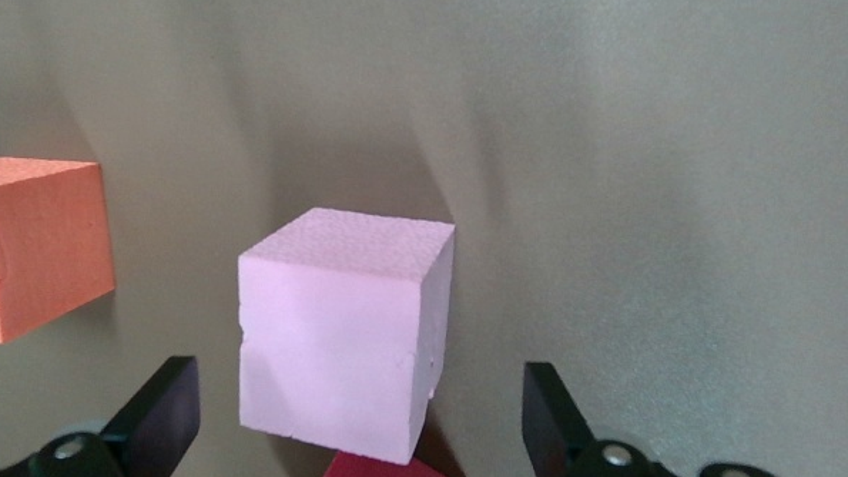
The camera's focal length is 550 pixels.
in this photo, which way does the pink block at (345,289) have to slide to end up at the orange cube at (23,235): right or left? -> left
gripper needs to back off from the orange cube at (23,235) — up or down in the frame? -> down
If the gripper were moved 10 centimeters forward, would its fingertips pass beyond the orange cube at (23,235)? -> yes
